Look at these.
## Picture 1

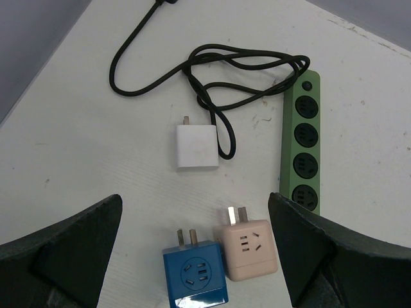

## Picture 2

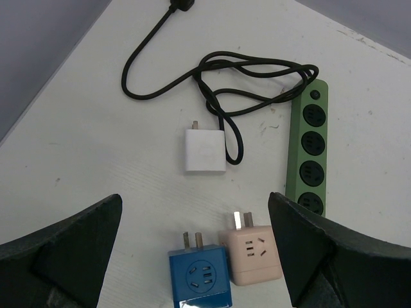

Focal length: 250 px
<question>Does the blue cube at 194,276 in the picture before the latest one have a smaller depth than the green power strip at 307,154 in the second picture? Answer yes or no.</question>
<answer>yes</answer>
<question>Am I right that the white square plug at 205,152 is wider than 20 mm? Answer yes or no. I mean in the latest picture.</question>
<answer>yes</answer>
